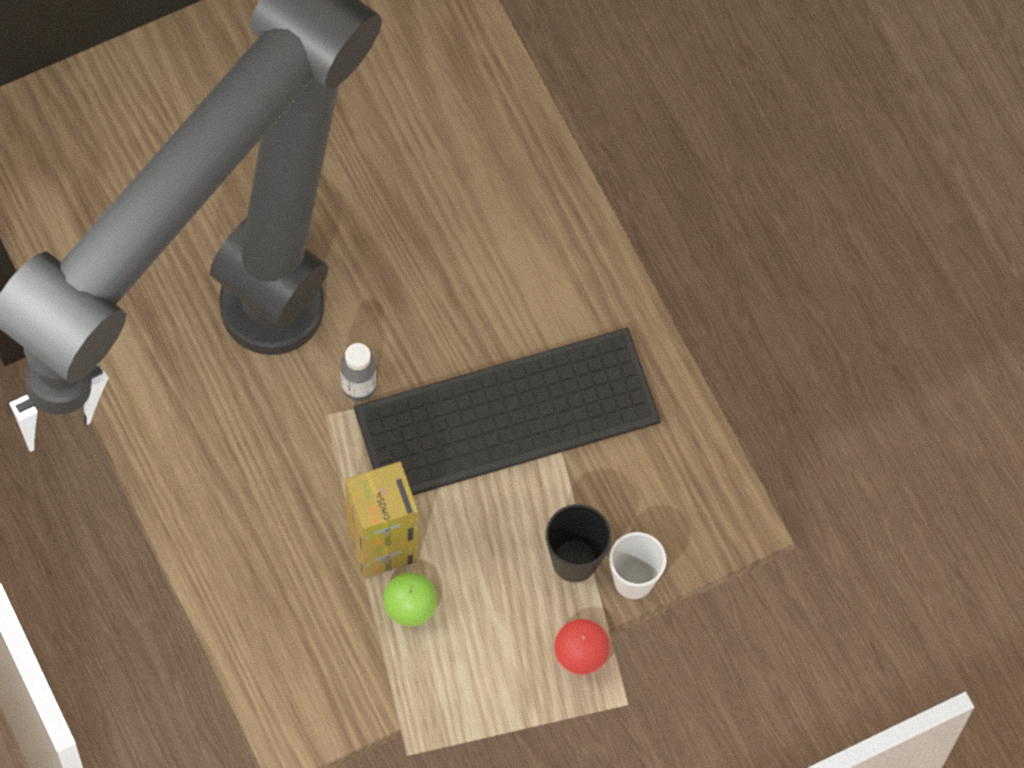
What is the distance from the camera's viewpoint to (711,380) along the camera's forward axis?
5720 mm

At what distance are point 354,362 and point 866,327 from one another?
53.11 inches

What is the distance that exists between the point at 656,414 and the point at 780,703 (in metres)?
0.97

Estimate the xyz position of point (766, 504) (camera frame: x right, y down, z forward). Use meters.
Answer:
(0.314, 0.149, 4.686)

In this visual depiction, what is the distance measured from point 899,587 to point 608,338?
1.05m

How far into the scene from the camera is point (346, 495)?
14.828 feet

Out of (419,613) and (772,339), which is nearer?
(419,613)

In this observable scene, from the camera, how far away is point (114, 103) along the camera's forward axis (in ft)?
15.90

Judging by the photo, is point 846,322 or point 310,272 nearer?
point 310,272

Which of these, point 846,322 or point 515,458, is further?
point 846,322

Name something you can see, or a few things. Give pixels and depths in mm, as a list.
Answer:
- keyboard (510, 412): 4698 mm
- cup (636, 564): 4650 mm

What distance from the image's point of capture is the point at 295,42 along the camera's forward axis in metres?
4.14

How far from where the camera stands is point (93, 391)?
14.051 feet

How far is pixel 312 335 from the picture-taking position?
15.537ft

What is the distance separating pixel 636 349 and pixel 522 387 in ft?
0.51

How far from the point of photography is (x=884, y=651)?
18.311ft

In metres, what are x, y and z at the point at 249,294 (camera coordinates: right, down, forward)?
(-0.318, -0.108, 4.607)

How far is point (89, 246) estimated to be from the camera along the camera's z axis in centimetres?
409.3
